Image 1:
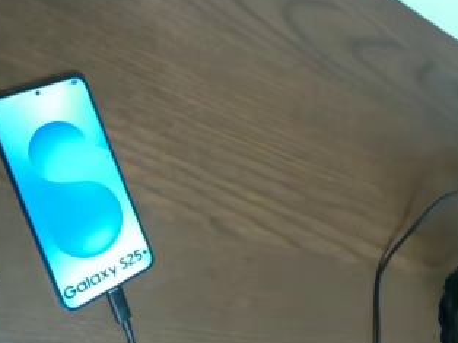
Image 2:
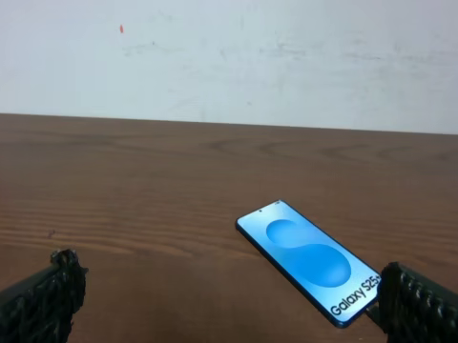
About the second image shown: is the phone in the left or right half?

right

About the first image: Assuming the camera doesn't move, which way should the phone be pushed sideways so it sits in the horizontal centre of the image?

right

